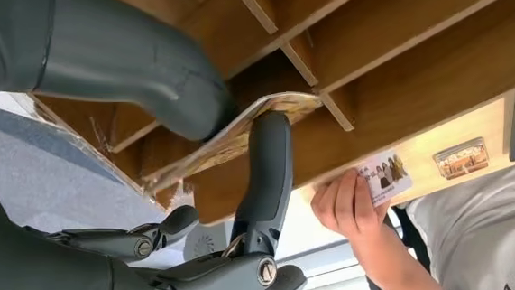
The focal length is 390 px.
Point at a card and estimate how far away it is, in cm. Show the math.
Pixel: (382, 169)
Opposite edges: (369, 184), (404, 166)
Size in pixels = √((404 - 369)² + (184 - 166)²) = 39 px
Actual size ≈ 4.8 cm
Depth = focal length · actual size / size in pixels = 390 · 4.8 / 39 = 48.0 cm
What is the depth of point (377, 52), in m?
0.144
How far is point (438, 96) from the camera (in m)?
0.150
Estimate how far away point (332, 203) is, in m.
0.509
